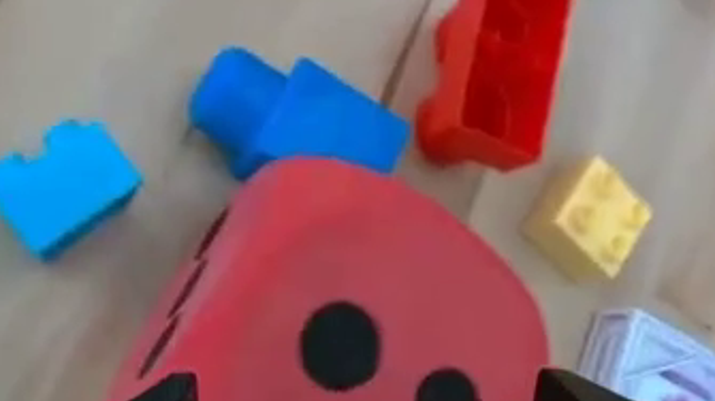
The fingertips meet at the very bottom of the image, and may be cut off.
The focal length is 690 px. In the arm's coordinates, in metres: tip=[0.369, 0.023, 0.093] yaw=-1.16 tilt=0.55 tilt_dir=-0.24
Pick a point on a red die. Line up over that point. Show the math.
Red die: pixel (357, 399)
Spot straight below the gripper: (313, 386)
Offset right in the picture ~ 0.009 m
Offset up in the picture ~ -0.003 m
Picture right, in the arm's axes = (cos(yaw), sin(yaw)) = (cos(-1.16), sin(-1.16)) = (0.399, -0.917)
Picture up, in the arm's axes = (-sin(yaw), cos(yaw)) = (0.917, 0.399)
Move = offset right * picture right + offset up * picture up = 0.009 * (0.399, -0.917) + (-0.003) * (0.917, 0.399) = (0.001, -0.009) m
New position = tip + move = (0.369, 0.023) + (0.001, -0.009) = (0.370, 0.014) m
Distance to move = sqrt(0.001**2 + (-0.009)**2) = 0.009 m
Already lined up (within 0.02 m)? 0.009 < 0.02, so yes
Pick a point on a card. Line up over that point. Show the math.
Card: pixel (666, 382)
Spot straight below the gripper: (313, 386)
Offset right in the picture ~ 0.157 m
Offset up in the picture ~ -0.008 m
Picture right, in the arm's axes = (cos(yaw), sin(yaw)) = (cos(-1.16), sin(-1.16)) = (0.399, -0.917)
Picture up, in the arm's axes = (-sin(yaw), cos(yaw)) = (0.917, 0.399)
Move = offset right * picture right + offset up * picture up = 0.157 * (0.399, -0.917) + (-0.008) * (0.917, 0.399) = (0.055, -0.147) m
New position = tip + move = (0.369, 0.023) + (0.055, -0.147) = (0.424, -0.124) m
Distance to move = sqrt(0.055**2 + (-0.147)**2) = 0.157 m
Already lined up (within 0.02 m)? 0.157 >= 0.02, so no
